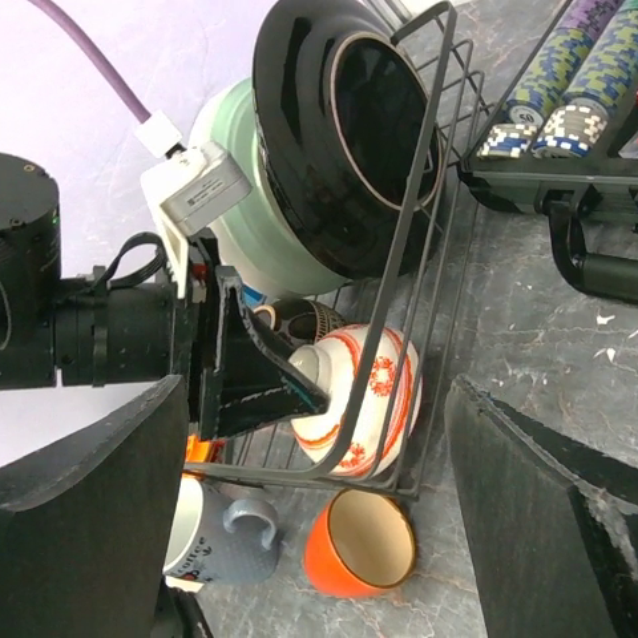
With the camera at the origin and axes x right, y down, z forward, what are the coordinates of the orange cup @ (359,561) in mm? (22, 143, 340)
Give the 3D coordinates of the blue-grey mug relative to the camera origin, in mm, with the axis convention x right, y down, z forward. (-72, 163, 407)
